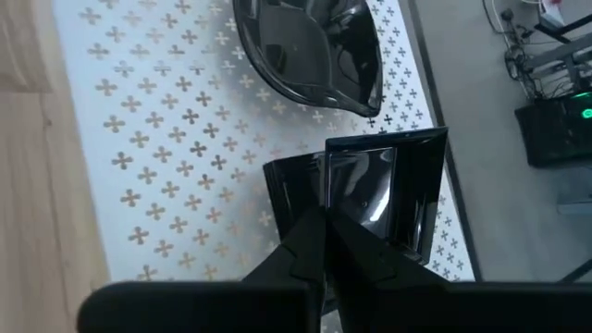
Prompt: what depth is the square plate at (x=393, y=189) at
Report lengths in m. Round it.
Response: 0.12 metres

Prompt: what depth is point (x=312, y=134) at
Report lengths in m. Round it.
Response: 0.17 metres

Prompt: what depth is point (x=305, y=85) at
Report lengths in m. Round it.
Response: 0.15 metres

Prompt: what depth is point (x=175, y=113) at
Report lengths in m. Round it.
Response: 0.14 metres

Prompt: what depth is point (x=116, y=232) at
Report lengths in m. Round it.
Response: 0.12 metres

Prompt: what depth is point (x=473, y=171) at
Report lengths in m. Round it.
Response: 1.84 metres

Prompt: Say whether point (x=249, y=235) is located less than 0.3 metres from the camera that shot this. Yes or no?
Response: Yes

